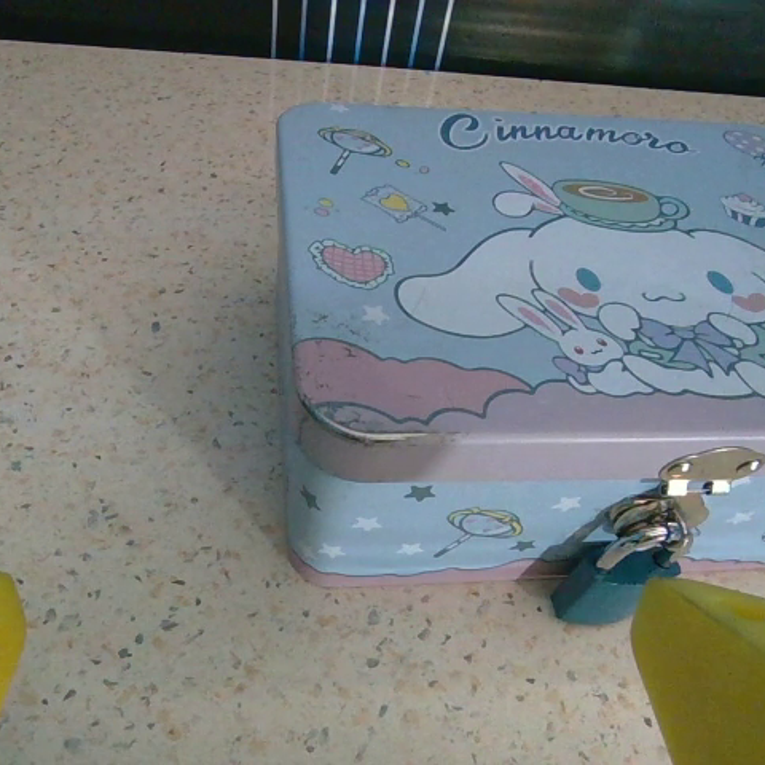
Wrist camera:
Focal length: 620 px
> Is the hasp located at (710, 469) situated farther than 5 centimeters from the tips of the gripper's fingers, straight-line?
Yes
> Would translating the gripper in the image's +x direction increase its horizontal distance from the box located at (526, 319)?
No
> Should the box located at (526, 319) go down or up in the frame in order to reach the hasp located at (710, 469)?
Down
